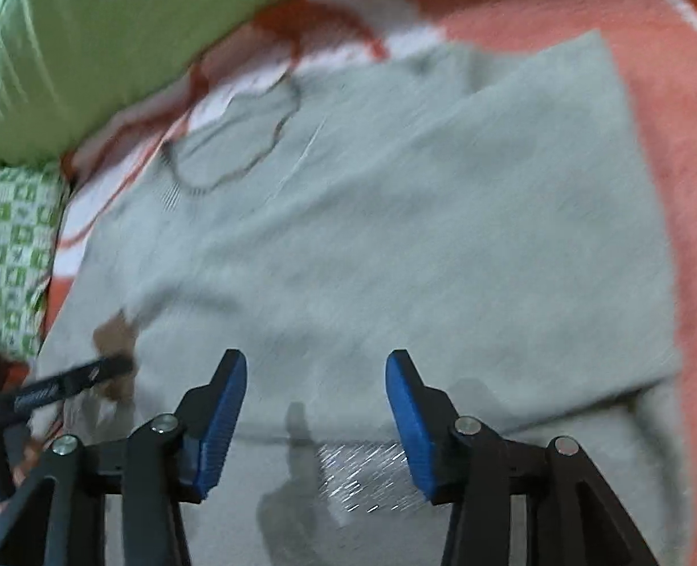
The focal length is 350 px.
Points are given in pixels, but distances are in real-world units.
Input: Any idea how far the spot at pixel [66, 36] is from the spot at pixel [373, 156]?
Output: 340 mm.
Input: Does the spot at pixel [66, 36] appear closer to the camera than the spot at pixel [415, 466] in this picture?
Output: No.
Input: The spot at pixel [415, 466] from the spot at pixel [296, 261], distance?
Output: 137 mm.
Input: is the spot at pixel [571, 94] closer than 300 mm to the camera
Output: Yes.
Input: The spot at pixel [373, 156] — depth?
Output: 187 mm.
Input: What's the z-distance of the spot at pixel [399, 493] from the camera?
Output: 139 mm.
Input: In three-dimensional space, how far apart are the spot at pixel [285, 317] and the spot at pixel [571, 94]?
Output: 200 mm.
